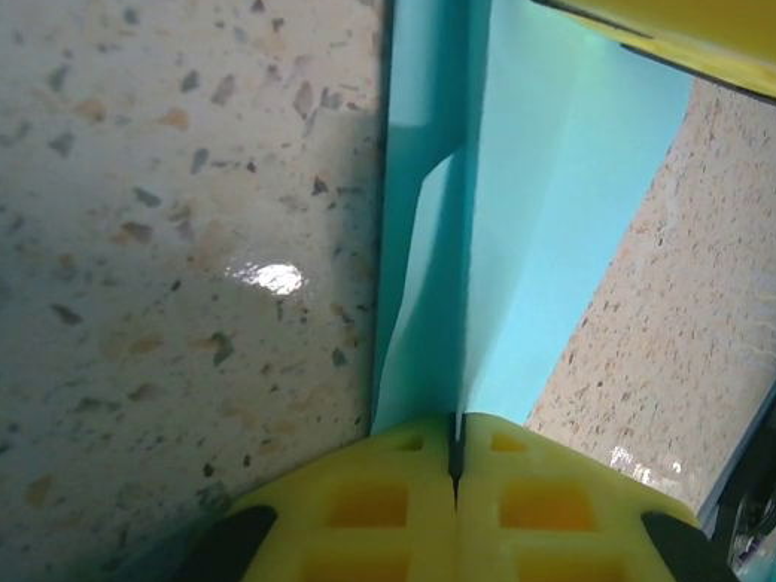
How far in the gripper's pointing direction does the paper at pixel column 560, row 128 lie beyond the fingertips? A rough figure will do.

3 centimetres

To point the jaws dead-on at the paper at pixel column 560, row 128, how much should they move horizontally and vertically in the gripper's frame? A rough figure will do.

right: 2 centimetres and up: 4 centimetres

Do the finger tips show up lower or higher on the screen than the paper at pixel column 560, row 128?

lower

